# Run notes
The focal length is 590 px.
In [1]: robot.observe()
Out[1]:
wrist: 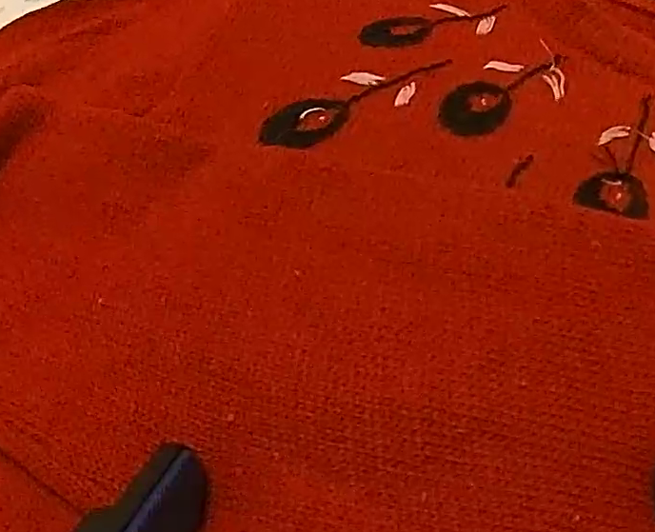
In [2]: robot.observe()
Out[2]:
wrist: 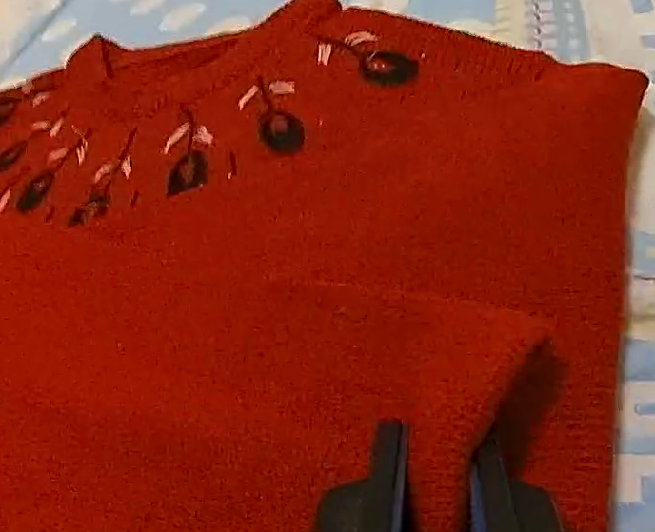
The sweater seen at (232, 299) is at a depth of 6.7 inches.
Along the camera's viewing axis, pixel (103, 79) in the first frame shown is 8.2 inches out.
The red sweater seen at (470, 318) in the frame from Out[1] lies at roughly 4.9 inches from the camera.
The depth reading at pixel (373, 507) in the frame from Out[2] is 3.4 inches.
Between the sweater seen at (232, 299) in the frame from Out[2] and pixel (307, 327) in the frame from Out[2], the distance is 1.2 inches.
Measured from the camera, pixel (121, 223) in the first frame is 6.1 inches away.
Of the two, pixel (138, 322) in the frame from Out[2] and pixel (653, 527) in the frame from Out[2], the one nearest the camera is pixel (653, 527) in the frame from Out[2].
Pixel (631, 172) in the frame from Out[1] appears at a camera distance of 5.8 inches.
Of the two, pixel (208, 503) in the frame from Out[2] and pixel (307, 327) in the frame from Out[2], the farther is pixel (307, 327) in the frame from Out[2].
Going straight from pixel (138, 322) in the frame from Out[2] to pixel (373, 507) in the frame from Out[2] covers 4.3 inches.
